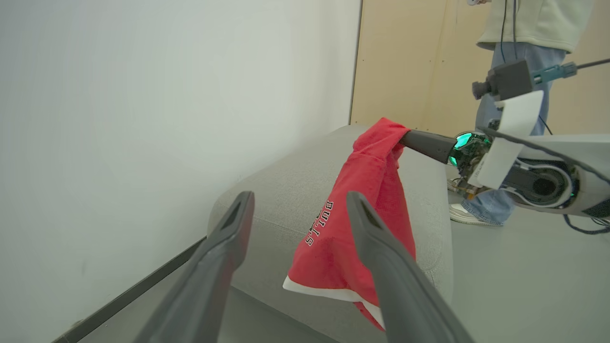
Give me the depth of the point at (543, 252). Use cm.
87.6
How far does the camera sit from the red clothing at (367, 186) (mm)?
251
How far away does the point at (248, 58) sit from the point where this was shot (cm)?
86.2
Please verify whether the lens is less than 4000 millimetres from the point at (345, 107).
yep
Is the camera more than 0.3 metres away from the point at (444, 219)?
yep
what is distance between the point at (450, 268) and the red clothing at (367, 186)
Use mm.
325
